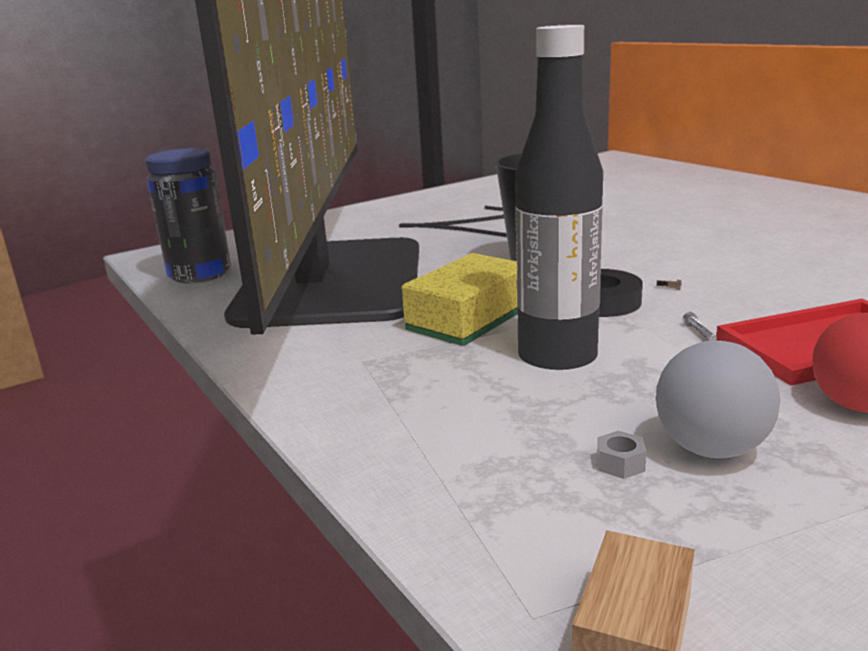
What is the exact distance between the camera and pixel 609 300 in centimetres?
63.1

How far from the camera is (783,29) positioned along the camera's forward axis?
279.7 cm

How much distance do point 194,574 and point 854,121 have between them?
1.269 metres

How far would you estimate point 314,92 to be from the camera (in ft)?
2.233

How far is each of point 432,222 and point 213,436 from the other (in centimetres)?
113.4

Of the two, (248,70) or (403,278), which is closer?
(248,70)

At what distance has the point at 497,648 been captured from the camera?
1.060ft

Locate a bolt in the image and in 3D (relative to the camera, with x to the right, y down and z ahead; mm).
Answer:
(694, 323), at (205, -2, 599)

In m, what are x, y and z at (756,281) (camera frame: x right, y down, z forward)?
(0.293, -0.040, 0.693)

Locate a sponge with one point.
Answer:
[462,298]

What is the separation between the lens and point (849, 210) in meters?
0.882

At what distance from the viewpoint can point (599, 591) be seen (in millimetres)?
311

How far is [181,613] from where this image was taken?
130.5 centimetres

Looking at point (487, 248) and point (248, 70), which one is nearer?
point (248, 70)

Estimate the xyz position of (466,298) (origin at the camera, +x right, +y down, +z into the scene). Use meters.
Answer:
(0.025, -0.021, 0.588)

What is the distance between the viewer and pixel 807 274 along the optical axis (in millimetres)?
702

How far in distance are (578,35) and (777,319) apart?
27.2 centimetres

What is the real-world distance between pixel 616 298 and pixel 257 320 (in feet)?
1.019

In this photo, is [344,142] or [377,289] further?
[344,142]
